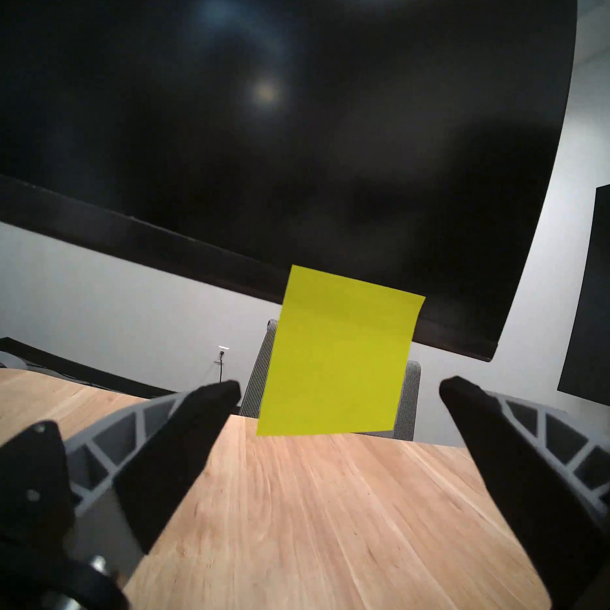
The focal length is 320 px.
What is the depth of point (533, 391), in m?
1.507
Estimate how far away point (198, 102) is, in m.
0.099
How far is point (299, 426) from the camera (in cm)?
14.2
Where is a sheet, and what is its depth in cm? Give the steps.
Position in the image: (340, 354)
Edge pixels: (321, 434), (358, 280)
Apparent size = sqrt((358 - 321)^2 + (434 - 280)^2) = 158 px
Real size: about 7.5 cm
Distance = focal length * real size / apparent size = 320 * 7.5 / 158 = 15.2 cm
